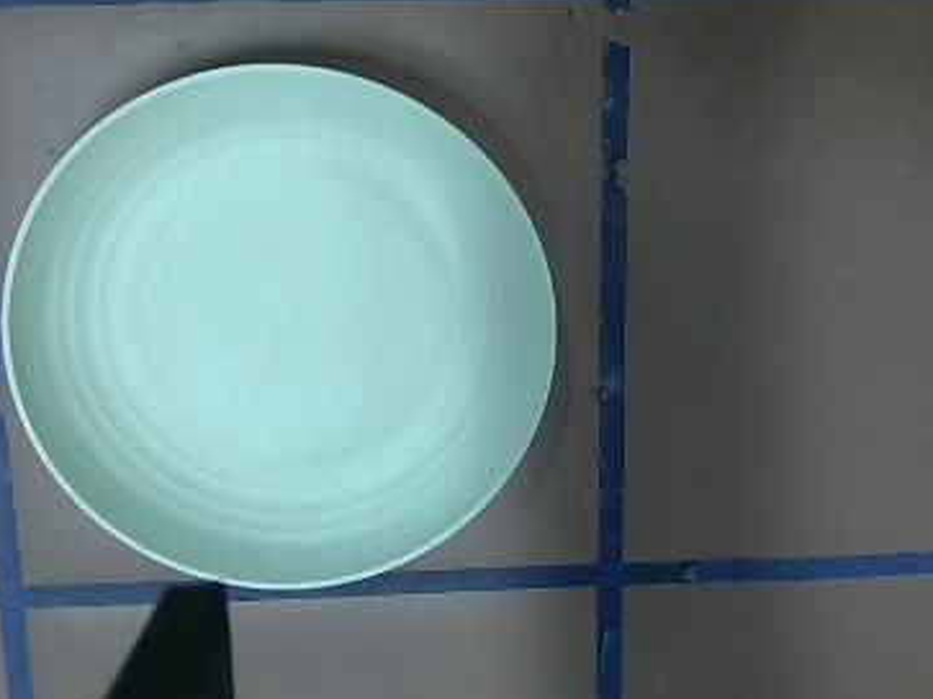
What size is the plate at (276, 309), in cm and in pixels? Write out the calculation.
True size ≈ 20.0 cm
Edges: (3, 326), (553, 326)
Size in pixels = 553 - 3 = 550 px
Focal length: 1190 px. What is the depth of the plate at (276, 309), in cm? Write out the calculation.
Depth = focal length * true size / size in pixels = 1190 * 20.0 / 550 = 43.3 cm
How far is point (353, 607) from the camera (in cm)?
48.8
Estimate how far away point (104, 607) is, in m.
0.484
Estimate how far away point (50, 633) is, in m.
0.486
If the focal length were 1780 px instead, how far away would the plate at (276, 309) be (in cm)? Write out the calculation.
Depth = focal length * true size / size in pixels = 1780 * 20.0 / 550 = 64.7 cm
